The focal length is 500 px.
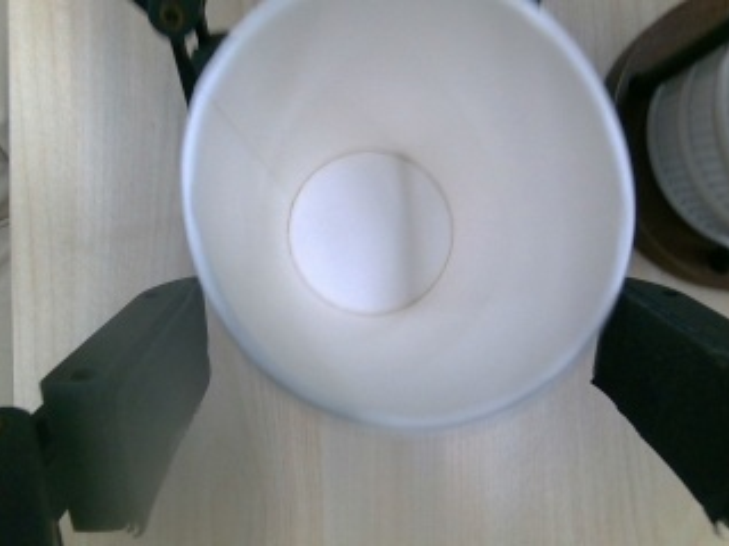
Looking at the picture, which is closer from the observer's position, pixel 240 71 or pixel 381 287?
pixel 240 71

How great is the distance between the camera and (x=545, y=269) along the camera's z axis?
0.094 meters

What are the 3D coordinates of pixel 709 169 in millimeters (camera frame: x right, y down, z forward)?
(100, -30, 144)

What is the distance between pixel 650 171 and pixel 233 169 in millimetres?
139

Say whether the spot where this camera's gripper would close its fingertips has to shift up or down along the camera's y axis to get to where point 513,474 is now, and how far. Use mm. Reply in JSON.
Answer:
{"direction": "down", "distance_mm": 66}

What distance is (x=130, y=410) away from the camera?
0.217 feet

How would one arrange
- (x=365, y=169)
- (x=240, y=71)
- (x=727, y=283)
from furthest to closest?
(x=727, y=283) → (x=365, y=169) → (x=240, y=71)

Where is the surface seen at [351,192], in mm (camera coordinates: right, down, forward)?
(-4, -24, 150)

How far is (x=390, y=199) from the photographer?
0.149m

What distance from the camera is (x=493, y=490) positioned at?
0.584ft

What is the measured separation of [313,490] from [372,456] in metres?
0.024

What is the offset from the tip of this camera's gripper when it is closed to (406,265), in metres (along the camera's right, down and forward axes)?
(0.006, -0.009, 0.039)

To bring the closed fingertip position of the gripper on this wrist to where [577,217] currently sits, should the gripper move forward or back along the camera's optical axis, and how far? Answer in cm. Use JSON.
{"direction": "back", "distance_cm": 2.7}

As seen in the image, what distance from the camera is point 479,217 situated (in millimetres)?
118

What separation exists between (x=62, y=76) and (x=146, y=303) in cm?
13.3

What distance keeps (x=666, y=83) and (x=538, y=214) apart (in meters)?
0.101

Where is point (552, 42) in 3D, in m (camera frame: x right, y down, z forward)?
(0.027, -0.033, 0.071)

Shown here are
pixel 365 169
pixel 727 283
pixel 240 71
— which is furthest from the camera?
pixel 727 283

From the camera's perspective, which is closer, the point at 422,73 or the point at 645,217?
the point at 422,73

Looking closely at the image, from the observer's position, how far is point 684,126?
148 millimetres

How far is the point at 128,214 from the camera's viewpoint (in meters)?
0.171

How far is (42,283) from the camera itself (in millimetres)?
170

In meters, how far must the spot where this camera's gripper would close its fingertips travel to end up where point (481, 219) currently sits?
0.028

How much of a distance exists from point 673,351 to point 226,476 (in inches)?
5.92

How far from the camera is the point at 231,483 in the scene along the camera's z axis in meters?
0.174

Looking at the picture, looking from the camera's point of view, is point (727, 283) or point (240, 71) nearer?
point (240, 71)

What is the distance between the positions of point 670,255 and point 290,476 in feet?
0.496
